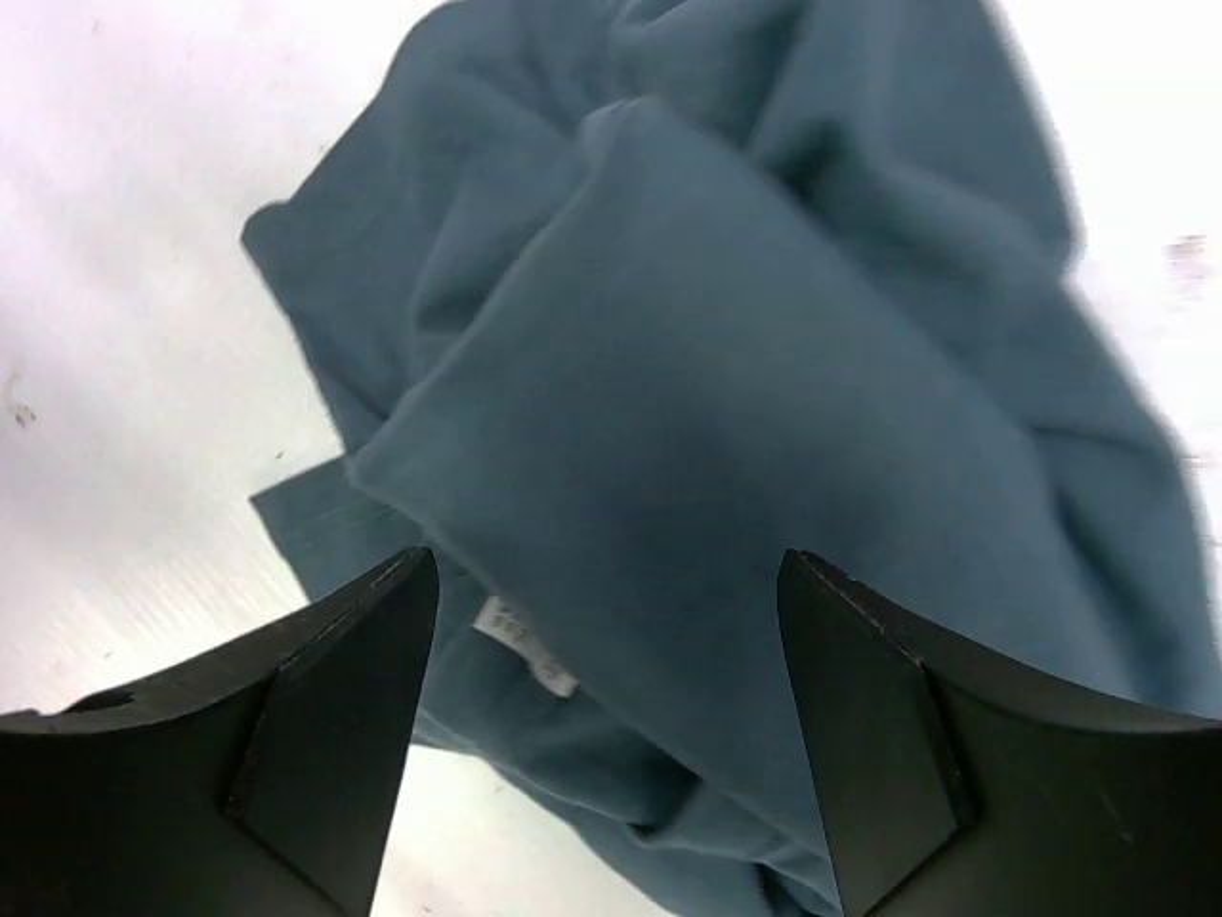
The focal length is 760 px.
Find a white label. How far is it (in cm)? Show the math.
Pixel: (499, 621)
Opposite edges: (484, 609), (570, 696)
Apparent size = √((570 − 484)² + (696 − 609)²) = 122 px
True size ≈ 2.8 cm
Depth = focal length × true size / apparent size = 760 × 2.8 / 122 = 17.4 cm
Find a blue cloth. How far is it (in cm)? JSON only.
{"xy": [669, 295], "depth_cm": 14.5}
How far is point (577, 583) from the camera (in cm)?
15.7
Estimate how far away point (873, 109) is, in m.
0.14
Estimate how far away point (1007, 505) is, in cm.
15.3
